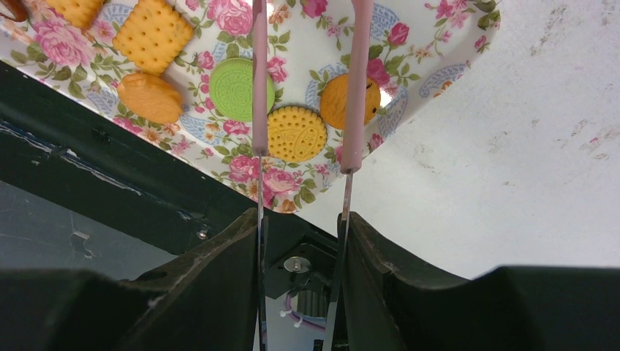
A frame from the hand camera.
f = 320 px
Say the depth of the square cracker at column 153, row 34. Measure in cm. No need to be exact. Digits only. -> 19
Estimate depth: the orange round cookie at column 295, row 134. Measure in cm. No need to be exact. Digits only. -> 23
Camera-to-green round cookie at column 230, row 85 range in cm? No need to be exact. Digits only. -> 21
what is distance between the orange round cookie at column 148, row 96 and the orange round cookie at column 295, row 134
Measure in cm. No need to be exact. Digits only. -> 10
